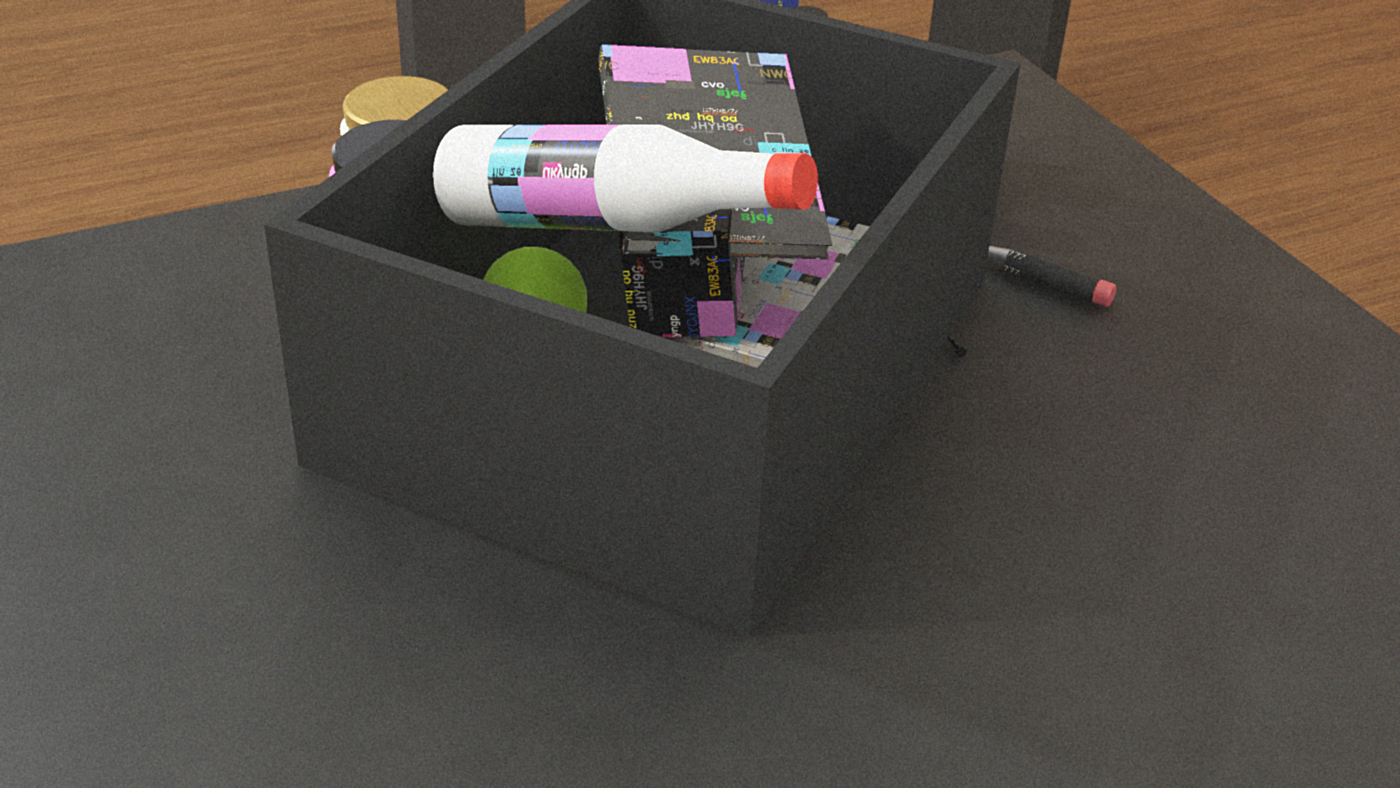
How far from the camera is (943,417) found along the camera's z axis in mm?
1065

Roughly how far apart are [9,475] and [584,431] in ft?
1.203

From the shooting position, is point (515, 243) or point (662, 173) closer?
point (662, 173)

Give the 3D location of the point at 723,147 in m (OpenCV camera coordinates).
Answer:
(0.014, -0.152, 1.025)

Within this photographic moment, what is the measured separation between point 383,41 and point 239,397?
2.163 meters

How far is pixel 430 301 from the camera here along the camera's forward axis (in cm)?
87.5

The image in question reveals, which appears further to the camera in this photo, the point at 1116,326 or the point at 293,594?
the point at 1116,326

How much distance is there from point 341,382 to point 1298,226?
6.953 feet

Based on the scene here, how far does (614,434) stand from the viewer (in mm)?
867

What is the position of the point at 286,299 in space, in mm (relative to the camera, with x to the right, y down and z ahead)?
(-230, -52, 926)

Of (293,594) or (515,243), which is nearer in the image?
(293,594)

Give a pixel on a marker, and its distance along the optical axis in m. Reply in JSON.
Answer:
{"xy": [1053, 275], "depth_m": 1.179}

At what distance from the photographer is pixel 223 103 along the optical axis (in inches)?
113.45

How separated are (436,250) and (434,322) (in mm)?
181

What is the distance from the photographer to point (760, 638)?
90.5cm

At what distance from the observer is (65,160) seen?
106.66 inches

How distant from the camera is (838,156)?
1.178m

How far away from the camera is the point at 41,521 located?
0.957 meters
